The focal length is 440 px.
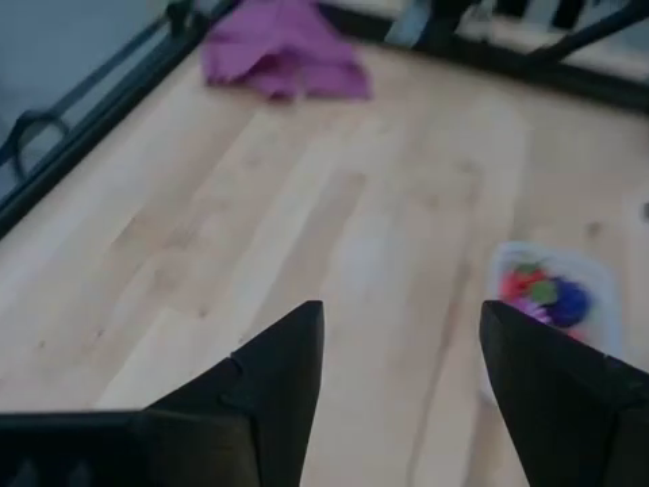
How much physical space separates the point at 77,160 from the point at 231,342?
0.324 m

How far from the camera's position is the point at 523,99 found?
65.4 centimetres

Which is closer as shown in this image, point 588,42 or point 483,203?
point 483,203

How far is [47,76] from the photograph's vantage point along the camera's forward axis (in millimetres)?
1981

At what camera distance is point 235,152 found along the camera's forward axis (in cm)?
58.9

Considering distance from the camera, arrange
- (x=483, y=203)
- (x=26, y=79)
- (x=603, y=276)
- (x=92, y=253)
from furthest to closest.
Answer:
(x=26, y=79) > (x=483, y=203) > (x=92, y=253) > (x=603, y=276)

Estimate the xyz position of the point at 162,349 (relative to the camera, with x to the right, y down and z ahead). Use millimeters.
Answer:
(-155, 103, 439)

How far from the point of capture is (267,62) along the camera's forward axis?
2.156ft

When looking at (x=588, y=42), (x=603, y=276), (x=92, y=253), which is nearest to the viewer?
(x=603, y=276)

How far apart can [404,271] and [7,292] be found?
0.413 m

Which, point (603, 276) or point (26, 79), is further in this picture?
point (26, 79)

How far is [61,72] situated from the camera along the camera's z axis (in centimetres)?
199.3

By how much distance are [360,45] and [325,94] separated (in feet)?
0.466

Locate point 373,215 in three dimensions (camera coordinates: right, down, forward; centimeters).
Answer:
(6.1, -3.4, 52.9)

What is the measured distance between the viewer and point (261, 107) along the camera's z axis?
64.0 cm

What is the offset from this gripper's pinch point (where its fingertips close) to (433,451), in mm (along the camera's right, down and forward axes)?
(77, 165, 271)

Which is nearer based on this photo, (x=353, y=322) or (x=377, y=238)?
(x=353, y=322)

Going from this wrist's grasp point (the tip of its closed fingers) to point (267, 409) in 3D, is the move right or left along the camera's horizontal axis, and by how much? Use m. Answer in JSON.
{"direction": "left", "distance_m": 0.029}

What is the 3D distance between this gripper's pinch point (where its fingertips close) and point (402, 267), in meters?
0.386

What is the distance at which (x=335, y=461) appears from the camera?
377 mm

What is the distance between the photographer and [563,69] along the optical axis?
2.226ft

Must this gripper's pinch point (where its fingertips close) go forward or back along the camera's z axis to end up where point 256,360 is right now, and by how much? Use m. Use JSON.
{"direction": "back", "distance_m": 0.034}

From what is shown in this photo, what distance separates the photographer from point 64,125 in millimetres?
1605

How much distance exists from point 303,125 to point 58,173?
30.8 cm

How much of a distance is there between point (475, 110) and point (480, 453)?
0.477 metres

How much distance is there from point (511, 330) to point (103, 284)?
0.479 metres

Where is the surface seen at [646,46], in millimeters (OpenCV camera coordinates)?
(579, -354, 730)
